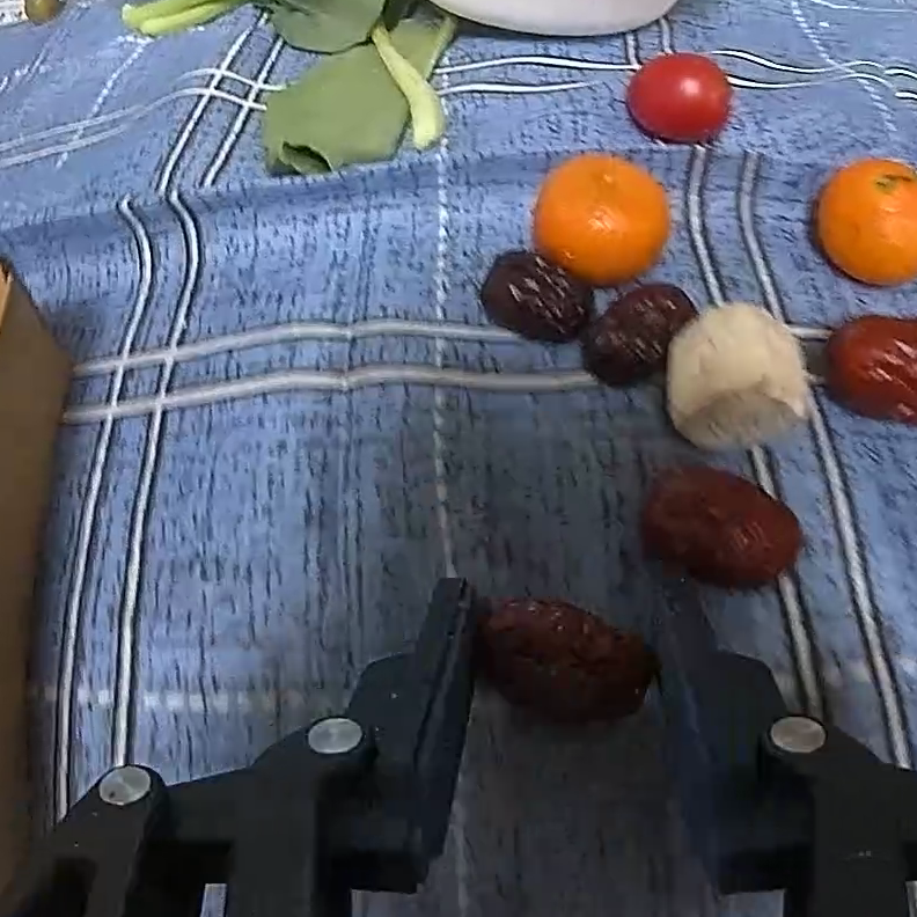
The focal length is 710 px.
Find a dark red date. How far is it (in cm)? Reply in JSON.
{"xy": [567, 659], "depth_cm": 10.6}
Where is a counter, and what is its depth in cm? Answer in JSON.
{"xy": [224, 467], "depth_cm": 14.4}
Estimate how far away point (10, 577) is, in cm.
11.4
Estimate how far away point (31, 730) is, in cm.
10.7
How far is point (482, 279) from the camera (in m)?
0.18
